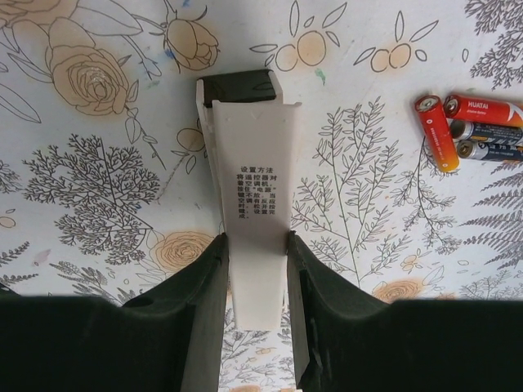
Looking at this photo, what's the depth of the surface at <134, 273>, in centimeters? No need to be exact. 20 centimeters
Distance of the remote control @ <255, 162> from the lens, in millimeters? 116 millimeters
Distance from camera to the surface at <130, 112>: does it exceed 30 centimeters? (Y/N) N
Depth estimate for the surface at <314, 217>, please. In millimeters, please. 183 millimeters
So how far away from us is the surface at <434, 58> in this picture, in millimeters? 129 millimeters
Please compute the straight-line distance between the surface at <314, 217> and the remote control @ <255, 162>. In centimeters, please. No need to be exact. 8 centimeters
